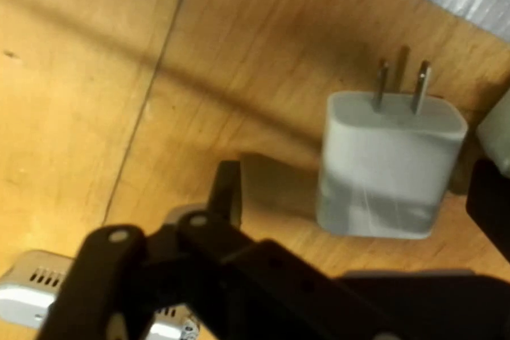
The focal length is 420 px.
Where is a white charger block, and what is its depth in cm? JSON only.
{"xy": [390, 146], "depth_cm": 12.7}
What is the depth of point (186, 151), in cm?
15.8
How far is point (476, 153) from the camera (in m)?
0.156
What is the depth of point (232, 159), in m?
0.159
